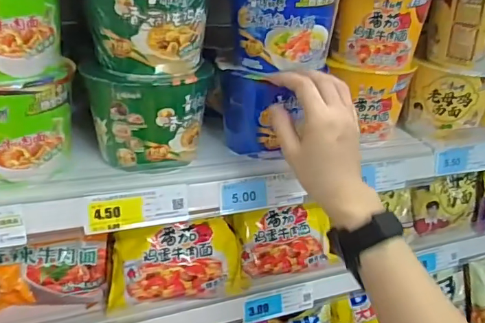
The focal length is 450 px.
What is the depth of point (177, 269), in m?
0.54
